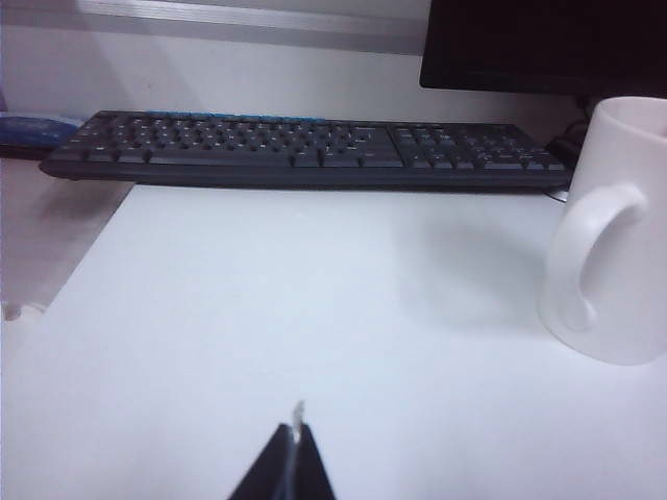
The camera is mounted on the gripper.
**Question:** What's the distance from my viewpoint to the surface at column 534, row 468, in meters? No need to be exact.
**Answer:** It's roughly 0.20 m from the lens.

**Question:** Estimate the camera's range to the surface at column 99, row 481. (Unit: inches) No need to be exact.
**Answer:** Around 7 in.

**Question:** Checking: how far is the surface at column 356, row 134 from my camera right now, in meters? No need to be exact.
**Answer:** Depth: 0.46 m.

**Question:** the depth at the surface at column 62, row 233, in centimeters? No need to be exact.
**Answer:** It's roughly 41 cm from the lens.

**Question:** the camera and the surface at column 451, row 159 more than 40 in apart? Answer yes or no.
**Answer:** no

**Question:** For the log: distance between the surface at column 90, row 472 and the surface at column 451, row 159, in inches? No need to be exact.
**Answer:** It's about 14 in.

